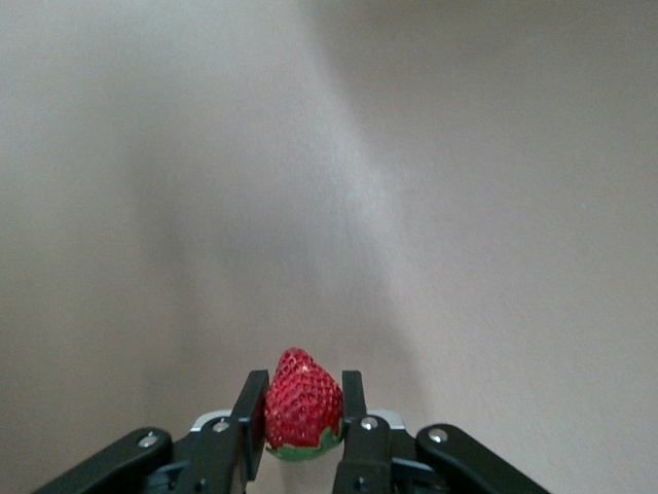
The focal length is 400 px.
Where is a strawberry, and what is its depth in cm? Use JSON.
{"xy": [304, 396], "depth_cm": 13.0}
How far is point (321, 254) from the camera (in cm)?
21.2
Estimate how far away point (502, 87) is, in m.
0.23
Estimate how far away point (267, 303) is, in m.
0.21
